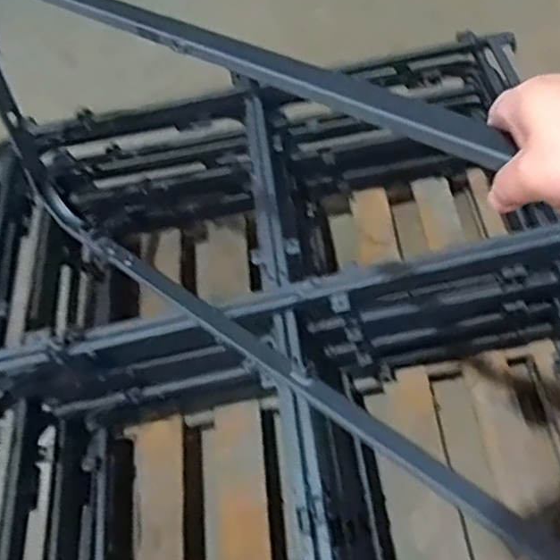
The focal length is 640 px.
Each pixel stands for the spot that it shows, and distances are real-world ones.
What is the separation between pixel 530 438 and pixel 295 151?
780 mm

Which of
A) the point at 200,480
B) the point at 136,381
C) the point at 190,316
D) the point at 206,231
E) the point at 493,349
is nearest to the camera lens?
the point at 190,316

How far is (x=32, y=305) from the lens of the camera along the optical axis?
1.274 metres

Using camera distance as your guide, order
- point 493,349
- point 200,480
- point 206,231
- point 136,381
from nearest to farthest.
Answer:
1. point 136,381
2. point 493,349
3. point 200,480
4. point 206,231

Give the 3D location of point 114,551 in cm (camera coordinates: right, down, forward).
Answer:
(-30.0, 49.8, 132.3)

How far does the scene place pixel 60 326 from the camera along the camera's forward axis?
1.324 meters

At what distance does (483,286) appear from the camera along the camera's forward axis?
104.2cm

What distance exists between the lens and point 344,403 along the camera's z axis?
2.772 ft

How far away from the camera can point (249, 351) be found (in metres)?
0.932

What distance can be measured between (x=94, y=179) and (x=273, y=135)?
435mm

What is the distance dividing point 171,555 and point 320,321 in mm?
544

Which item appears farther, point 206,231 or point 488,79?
point 206,231

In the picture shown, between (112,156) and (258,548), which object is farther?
(112,156)

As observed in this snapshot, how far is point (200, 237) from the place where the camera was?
1.690 m

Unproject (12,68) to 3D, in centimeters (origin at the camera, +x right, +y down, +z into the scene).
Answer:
(-97.7, -78.8, 243.0)

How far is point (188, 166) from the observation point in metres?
1.454

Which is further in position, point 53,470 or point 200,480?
point 200,480

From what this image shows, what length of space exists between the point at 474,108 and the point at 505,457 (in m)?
0.735

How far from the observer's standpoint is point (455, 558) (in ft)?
3.978

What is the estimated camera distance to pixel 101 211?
1551 mm

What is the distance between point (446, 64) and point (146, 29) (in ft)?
2.701

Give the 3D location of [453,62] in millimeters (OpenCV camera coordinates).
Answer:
(355, -449, 1248)

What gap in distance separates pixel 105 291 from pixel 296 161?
1.657ft
